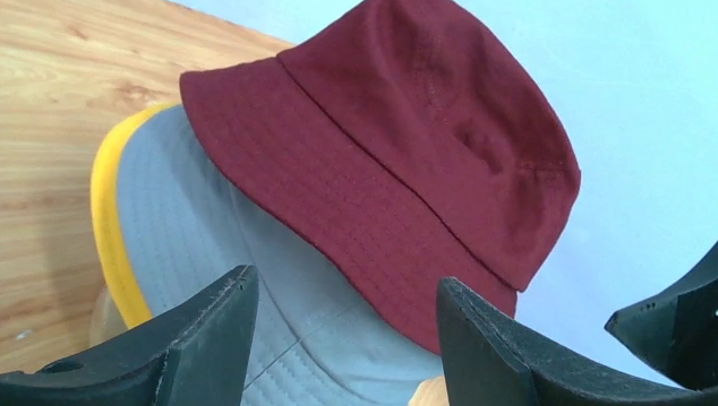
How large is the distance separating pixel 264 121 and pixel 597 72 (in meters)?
0.599

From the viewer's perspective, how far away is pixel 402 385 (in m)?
0.246

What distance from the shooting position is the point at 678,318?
11.29 inches

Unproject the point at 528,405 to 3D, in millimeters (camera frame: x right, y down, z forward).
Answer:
(25, 30, 71)

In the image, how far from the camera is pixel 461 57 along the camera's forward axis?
0.831 feet

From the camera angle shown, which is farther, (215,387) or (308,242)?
(308,242)

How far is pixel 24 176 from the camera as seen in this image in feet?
1.110

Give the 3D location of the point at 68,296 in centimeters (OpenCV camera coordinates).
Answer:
(-19.6, 6.3, 32.0)

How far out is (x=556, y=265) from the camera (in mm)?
718

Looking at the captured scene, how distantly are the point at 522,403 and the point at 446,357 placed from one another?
5.6 cm

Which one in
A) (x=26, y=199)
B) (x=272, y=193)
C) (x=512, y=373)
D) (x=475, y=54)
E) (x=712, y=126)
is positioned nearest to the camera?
(x=512, y=373)

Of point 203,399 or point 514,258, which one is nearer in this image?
point 203,399

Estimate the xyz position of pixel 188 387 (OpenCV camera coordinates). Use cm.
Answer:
(-3.0, 3.3, 8.5)

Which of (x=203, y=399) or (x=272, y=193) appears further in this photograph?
(x=272, y=193)

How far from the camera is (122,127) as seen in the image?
26.1 cm

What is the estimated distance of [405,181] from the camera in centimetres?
21.9

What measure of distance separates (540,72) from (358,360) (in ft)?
2.010

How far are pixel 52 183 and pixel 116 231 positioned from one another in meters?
0.167

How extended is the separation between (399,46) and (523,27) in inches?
22.16

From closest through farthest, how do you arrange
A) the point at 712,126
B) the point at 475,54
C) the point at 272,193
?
1. the point at 272,193
2. the point at 475,54
3. the point at 712,126

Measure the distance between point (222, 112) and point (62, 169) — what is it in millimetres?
213

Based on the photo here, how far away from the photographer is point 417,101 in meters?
0.237

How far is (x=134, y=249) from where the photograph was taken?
0.718 feet
